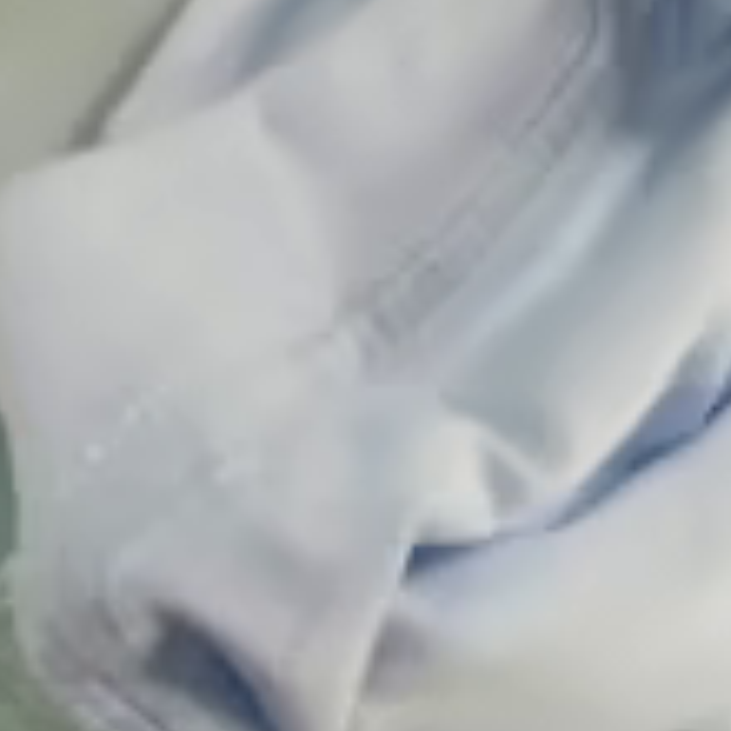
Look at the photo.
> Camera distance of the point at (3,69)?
15.7 cm
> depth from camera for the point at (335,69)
17.6 cm
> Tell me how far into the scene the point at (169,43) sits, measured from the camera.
16.7 cm
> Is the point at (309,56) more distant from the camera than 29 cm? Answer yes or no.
no
